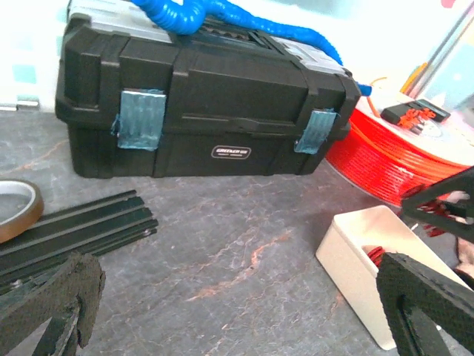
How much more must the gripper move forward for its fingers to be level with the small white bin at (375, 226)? Depth-wise, along the approach, the small white bin at (375, 226) lies in front of the fingers by 26.5 centimeters.
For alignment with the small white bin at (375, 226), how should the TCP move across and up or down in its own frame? The in-plane displacement from the gripper axis to the small white bin at (375, 226) amounts to 18.4 centimeters right and 15.9 centimeters down.
